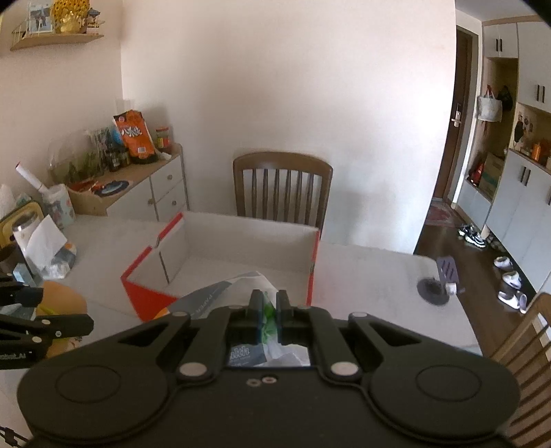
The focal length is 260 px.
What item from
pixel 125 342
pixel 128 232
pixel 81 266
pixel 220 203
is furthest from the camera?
pixel 220 203

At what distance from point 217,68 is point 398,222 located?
45.58 inches

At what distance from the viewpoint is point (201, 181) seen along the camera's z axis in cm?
127.6

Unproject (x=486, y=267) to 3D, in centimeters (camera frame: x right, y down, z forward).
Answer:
(187.5, 26.9, 163.9)

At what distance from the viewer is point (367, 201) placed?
1192 millimetres

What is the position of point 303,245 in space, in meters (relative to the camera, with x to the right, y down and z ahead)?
(0.059, 0.016, 0.472)

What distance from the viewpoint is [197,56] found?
0.91 meters

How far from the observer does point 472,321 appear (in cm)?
122.5

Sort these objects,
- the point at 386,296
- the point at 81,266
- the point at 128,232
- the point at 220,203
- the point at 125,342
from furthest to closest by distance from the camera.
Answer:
the point at 220,203, the point at 128,232, the point at 81,266, the point at 386,296, the point at 125,342

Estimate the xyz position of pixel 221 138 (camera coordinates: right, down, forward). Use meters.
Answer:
(-0.234, -0.459, 1.133)

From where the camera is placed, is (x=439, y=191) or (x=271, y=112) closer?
(x=271, y=112)

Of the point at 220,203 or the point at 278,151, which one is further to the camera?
the point at 220,203

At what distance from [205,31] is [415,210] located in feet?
4.39

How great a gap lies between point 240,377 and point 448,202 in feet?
10.65

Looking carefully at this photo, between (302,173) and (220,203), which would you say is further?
(220,203)

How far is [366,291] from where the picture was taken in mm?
471

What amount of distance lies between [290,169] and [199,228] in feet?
2.38

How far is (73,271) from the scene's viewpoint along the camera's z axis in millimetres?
484

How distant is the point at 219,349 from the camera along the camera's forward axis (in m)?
0.07

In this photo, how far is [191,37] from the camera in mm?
858

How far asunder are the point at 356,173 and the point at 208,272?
890 millimetres

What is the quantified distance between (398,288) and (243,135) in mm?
939

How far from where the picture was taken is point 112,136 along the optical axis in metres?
1.02
